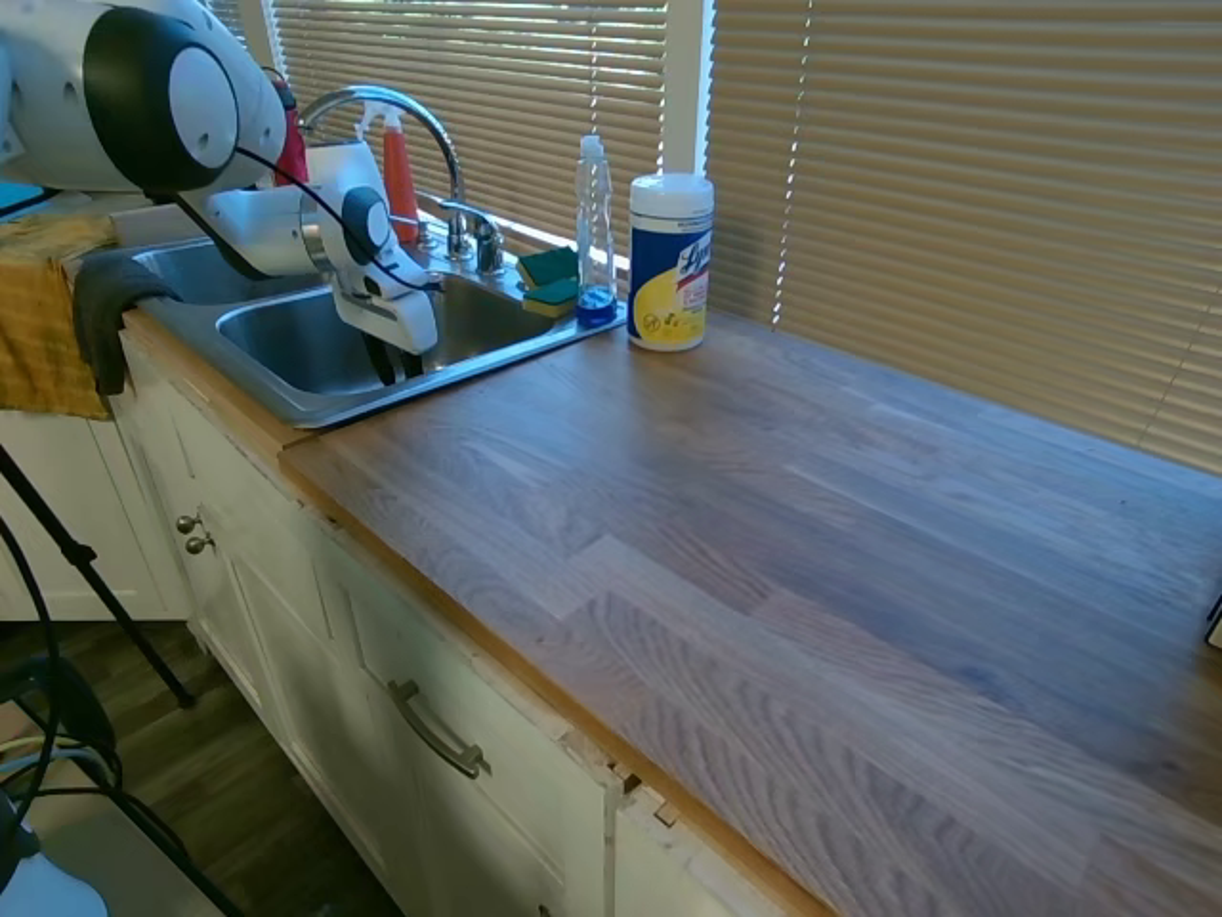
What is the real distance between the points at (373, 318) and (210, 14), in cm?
48.2
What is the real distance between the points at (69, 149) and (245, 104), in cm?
17.4
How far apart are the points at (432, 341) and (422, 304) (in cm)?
4.8
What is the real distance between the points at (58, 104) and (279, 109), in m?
0.23
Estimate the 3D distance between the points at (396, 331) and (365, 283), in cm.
7.1
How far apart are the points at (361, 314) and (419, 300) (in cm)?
12.4
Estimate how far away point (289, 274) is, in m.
0.87
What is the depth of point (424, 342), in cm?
96.7
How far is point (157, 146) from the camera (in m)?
0.44
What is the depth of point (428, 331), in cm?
96.6
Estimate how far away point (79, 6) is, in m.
0.43
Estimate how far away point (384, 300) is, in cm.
94.1
